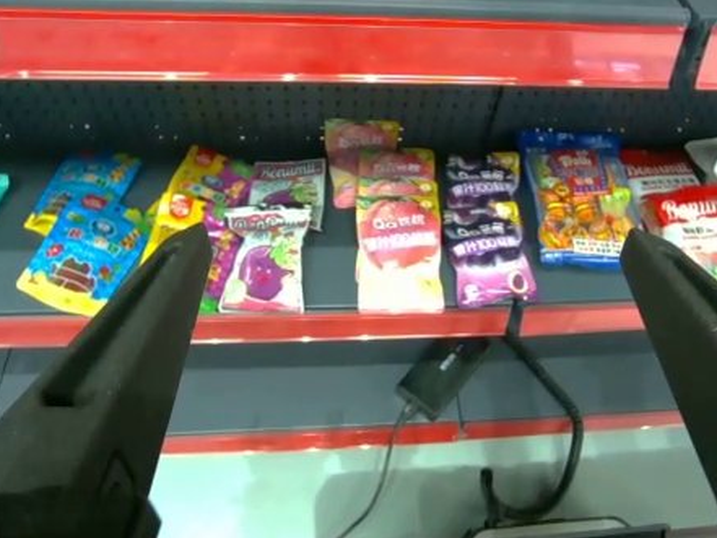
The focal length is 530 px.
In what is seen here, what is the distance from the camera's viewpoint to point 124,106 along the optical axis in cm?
77.2

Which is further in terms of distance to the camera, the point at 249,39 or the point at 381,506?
the point at 381,506

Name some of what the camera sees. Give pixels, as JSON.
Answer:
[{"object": "cable", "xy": [576, 428]}]

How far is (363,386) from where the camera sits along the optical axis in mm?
1046

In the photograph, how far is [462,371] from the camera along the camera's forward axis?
3.415 feet

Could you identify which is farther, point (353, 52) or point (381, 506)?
point (381, 506)

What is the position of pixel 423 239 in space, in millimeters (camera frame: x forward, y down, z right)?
(715, -38, 89)

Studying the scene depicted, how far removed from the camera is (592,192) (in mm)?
765

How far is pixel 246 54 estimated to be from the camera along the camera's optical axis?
13.49 inches

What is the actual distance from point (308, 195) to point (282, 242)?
0.10 m

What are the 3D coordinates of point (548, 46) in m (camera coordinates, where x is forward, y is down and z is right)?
(0.347, -0.147, 0.127)

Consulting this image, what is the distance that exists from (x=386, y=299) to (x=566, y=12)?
42.0cm

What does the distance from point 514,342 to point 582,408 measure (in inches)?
7.34

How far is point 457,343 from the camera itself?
105.5 centimetres

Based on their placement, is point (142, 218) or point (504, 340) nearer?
point (142, 218)

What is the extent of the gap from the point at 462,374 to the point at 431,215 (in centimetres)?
43.3

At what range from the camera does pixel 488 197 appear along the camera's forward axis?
0.78m

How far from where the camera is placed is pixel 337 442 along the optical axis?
1.02m
